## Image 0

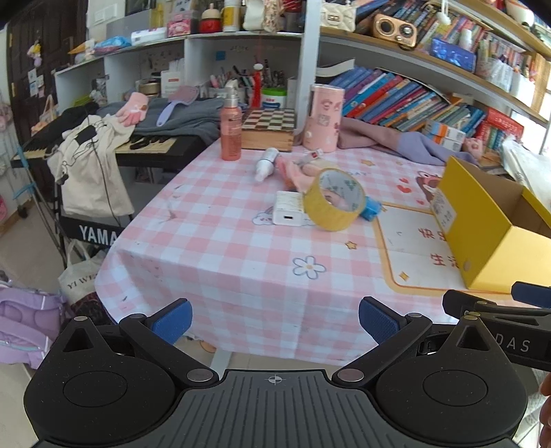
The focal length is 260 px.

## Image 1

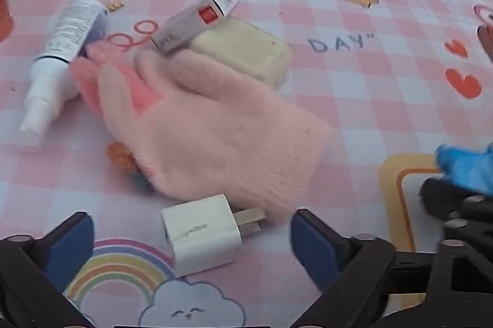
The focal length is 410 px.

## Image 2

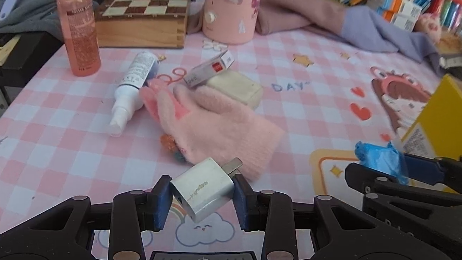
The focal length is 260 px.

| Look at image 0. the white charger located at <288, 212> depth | 35.5cm. |
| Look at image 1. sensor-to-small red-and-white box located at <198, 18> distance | 24.1cm. |
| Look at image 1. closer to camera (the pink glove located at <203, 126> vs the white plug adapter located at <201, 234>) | The white plug adapter. |
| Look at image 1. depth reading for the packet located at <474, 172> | 16.1cm. |
